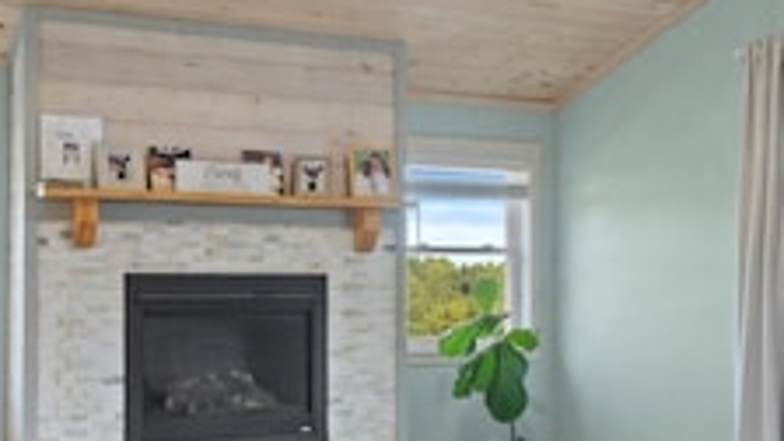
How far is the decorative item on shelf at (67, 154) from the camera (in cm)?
575.8
